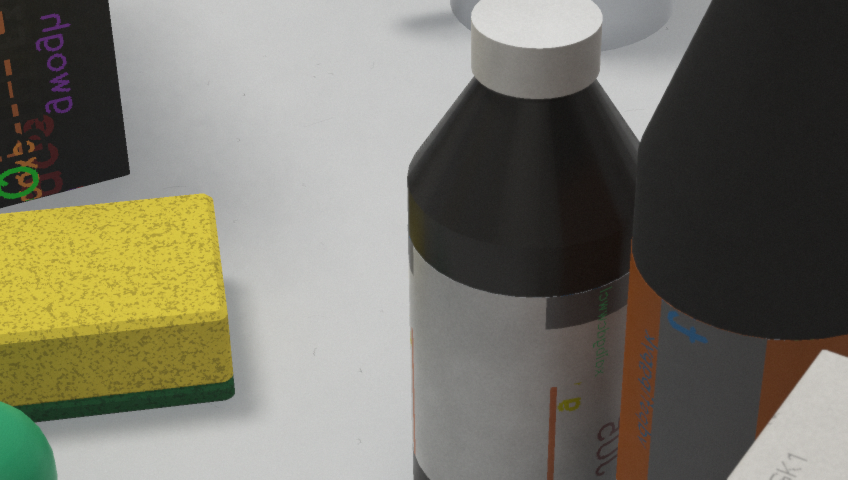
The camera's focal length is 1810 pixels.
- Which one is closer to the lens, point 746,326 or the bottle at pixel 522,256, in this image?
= point 746,326
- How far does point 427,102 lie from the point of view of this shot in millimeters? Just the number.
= 659
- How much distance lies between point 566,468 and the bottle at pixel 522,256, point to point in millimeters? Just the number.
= 67
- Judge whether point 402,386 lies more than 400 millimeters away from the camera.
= yes
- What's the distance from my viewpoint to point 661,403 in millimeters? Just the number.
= 383
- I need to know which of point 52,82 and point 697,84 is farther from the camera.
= point 52,82
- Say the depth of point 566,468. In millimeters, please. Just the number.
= 453
